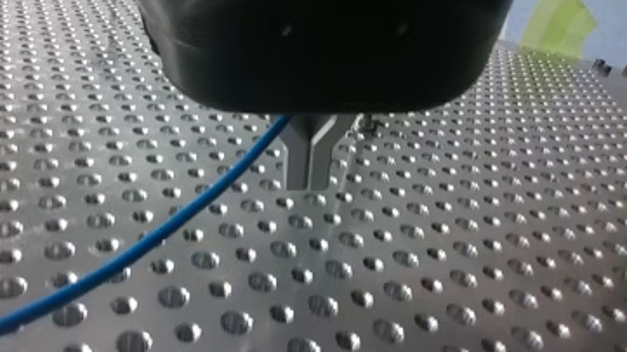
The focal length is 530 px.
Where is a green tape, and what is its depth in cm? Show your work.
Location: (561, 23)
Endpoints: (535, 5), (589, 30)
Size in the image = sqrt((589 - 535)^2 + (30 - 5)^2) = 60 px
True size: about 6.9 cm
Depth = focal length * true size / size in the image = 530 * 6.9 / 60 = 61.0 cm
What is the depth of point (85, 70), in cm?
31.3
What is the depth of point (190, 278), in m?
0.16
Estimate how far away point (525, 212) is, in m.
0.24
